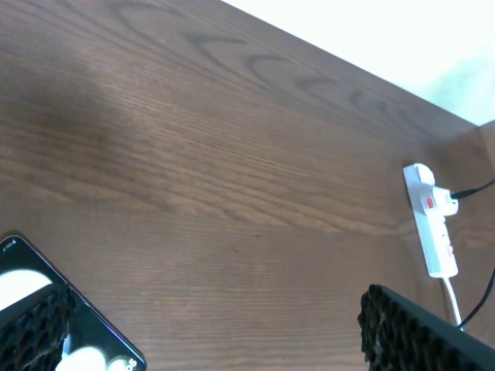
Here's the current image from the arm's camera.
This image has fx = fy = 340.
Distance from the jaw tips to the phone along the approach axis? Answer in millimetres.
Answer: around 136 mm
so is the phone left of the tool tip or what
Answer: yes
